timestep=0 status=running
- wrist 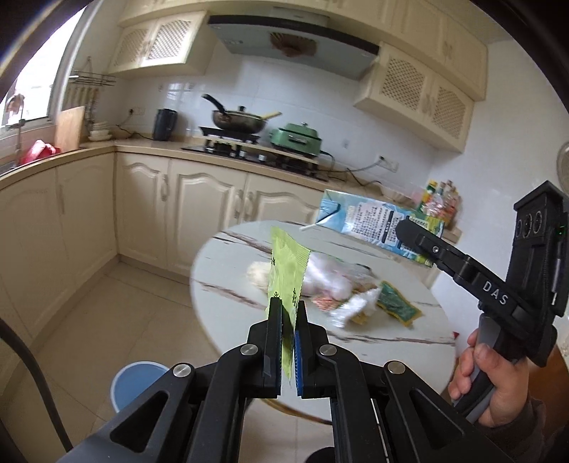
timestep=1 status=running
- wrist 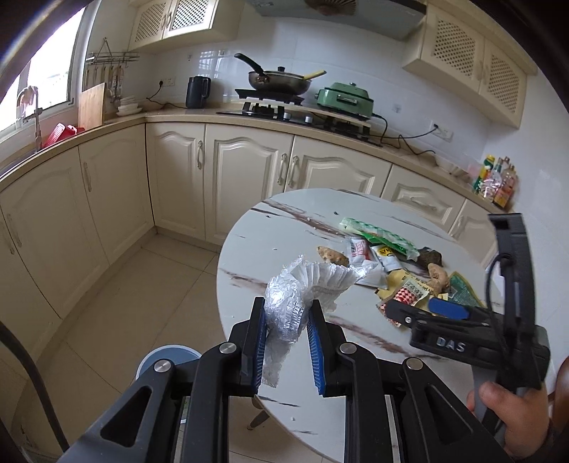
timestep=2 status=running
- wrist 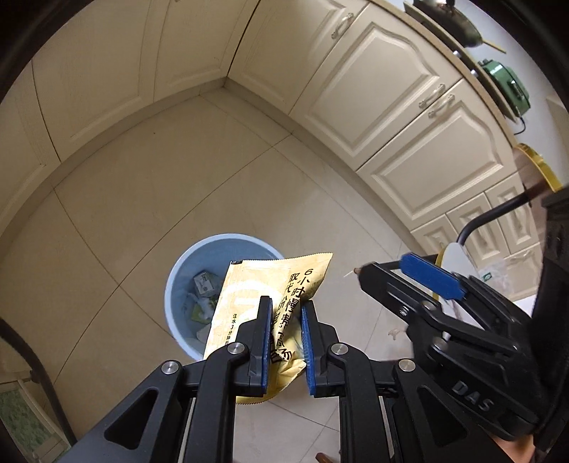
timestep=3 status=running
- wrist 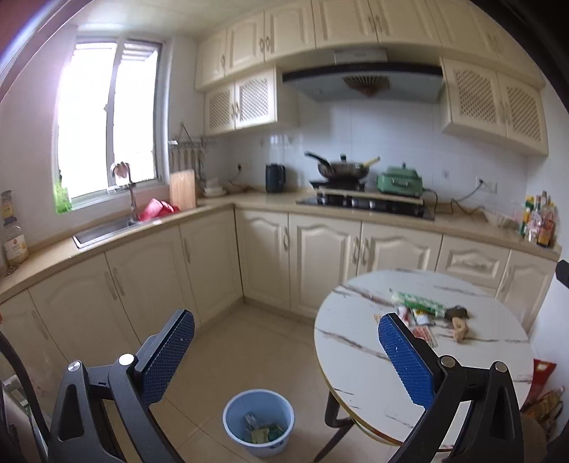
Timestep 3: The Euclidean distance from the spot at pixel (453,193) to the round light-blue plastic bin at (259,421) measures 176 cm.
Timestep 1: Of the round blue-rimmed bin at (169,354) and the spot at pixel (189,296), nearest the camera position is the round blue-rimmed bin at (169,354).
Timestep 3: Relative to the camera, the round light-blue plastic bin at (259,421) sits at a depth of 76 cm.
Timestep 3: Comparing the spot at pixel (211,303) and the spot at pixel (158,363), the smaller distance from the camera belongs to the spot at pixel (158,363).
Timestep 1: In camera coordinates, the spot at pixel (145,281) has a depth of 114 cm.
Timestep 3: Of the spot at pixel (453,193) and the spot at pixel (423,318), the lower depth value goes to the spot at pixel (423,318).
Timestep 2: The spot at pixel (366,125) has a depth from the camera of 81 cm.
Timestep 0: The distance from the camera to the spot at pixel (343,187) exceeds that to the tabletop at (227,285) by 75 cm.
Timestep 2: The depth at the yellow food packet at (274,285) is 13 cm.
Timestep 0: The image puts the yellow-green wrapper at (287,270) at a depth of 12 cm.
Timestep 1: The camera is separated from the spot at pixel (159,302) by 106 cm.
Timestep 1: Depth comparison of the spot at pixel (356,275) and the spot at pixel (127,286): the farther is the spot at pixel (127,286).
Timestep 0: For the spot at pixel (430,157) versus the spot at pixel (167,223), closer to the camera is the spot at pixel (167,223).
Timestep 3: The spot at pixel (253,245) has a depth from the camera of 151 cm.
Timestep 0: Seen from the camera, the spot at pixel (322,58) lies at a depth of 101 cm.
